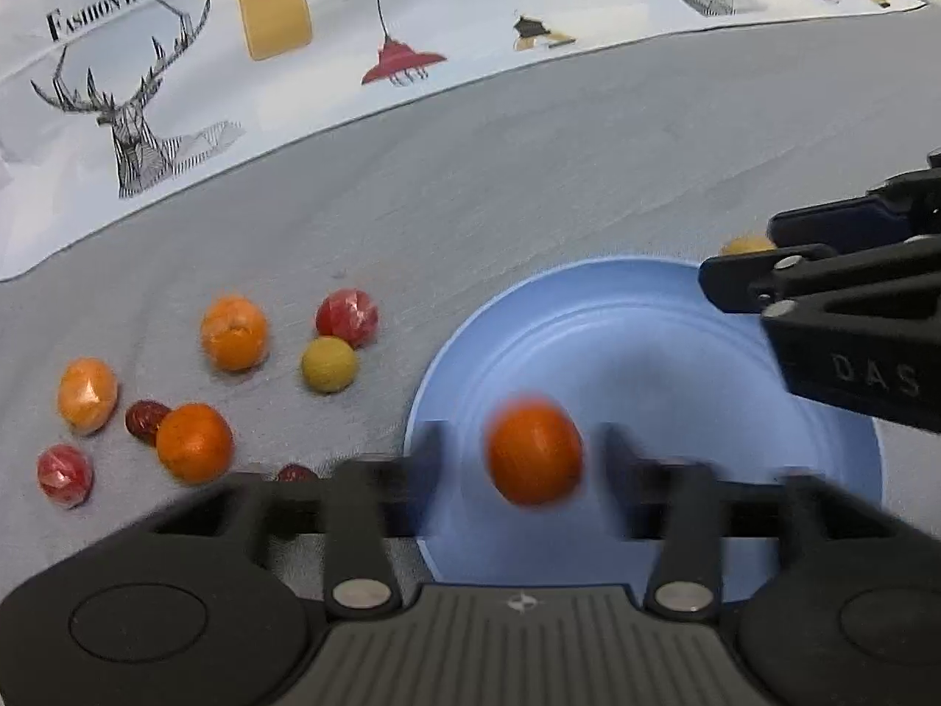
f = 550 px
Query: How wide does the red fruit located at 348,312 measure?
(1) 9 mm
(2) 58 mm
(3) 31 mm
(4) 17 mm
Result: (3)
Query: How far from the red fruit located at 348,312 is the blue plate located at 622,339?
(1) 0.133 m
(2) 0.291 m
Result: (1)
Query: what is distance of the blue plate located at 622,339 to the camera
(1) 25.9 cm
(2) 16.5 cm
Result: (1)
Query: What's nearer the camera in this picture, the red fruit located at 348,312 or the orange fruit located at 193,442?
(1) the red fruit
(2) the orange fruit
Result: (2)
